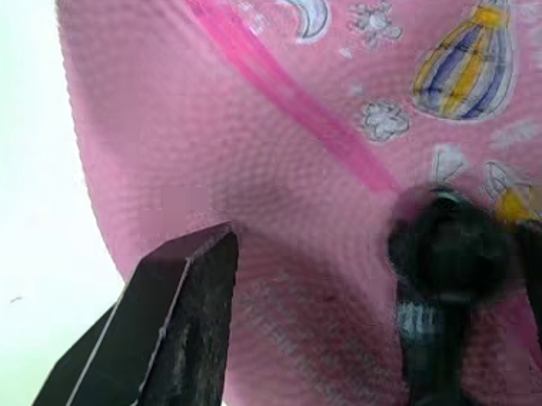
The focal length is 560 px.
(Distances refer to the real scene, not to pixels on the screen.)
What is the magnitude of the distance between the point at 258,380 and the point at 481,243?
4.5cm

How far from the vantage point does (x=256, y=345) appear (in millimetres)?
96

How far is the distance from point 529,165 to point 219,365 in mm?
62

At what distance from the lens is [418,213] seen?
0.094 meters

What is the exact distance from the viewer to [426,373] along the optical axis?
0.301 feet

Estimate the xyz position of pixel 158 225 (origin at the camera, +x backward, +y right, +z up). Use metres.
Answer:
(-0.104, -0.020, -0.004)

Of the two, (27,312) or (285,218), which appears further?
(27,312)

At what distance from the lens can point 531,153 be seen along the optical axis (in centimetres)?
9.1

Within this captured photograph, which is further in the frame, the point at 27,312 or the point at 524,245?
the point at 27,312

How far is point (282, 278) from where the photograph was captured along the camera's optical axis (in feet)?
0.321

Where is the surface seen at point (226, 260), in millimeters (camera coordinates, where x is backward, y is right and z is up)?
(-96, -7, -10)

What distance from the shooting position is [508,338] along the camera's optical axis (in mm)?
95

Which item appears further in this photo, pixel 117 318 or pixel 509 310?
pixel 509 310

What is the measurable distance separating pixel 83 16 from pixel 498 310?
0.086 m

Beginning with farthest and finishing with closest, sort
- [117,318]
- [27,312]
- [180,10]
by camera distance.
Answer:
[27,312] → [180,10] → [117,318]

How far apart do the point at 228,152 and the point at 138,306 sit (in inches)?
1.42

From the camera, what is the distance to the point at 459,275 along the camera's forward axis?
0.091 metres

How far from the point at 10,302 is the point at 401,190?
0.117 metres

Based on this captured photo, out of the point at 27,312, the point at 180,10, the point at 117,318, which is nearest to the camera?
the point at 117,318

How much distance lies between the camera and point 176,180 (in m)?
0.101

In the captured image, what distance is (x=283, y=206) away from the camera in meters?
0.098

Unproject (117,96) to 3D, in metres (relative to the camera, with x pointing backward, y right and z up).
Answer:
(-0.097, -0.026, 0.018)
